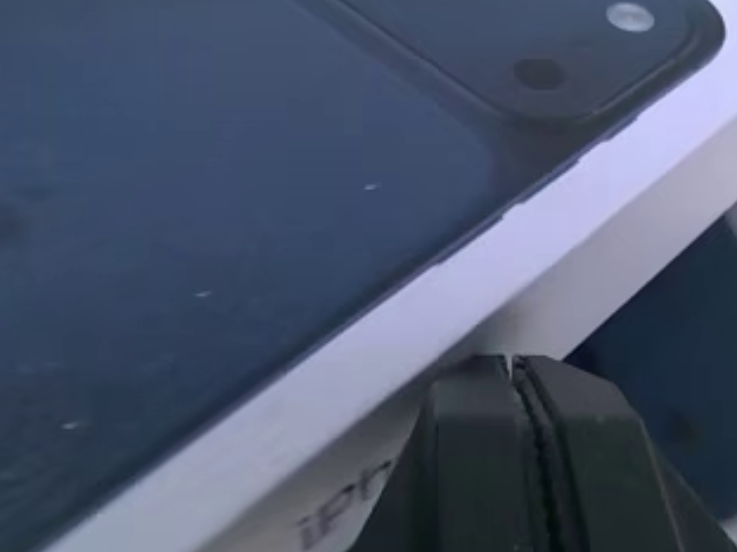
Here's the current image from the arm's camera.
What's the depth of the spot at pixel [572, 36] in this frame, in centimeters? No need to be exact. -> The spot at pixel [572, 36] sits about 12 cm away.
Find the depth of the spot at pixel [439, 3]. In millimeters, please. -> Around 127 mm.
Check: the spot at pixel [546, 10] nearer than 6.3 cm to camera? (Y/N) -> N.
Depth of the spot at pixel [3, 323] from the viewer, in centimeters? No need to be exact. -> It's roughly 9 cm from the lens.
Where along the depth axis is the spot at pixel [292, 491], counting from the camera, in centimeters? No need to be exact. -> 9 cm from the camera.
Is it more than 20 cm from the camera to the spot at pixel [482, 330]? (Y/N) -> N.
